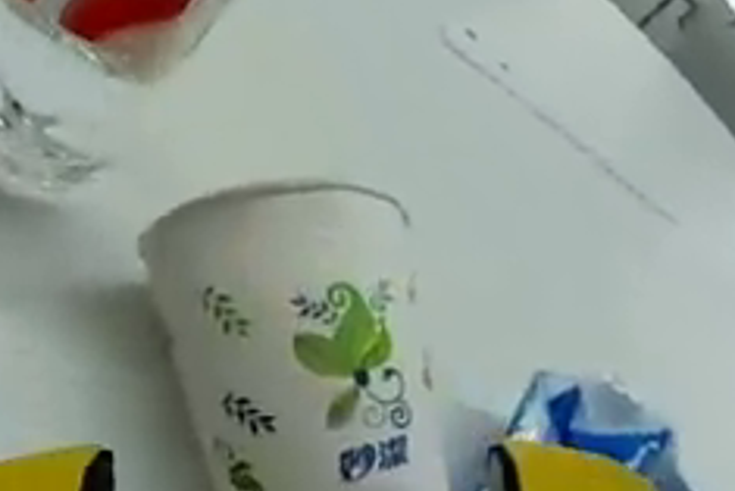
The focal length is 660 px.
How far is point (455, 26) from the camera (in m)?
0.475
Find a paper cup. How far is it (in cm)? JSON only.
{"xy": [283, 283], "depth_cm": 14.6}
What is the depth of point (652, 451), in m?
0.216
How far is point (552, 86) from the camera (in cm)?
54.0
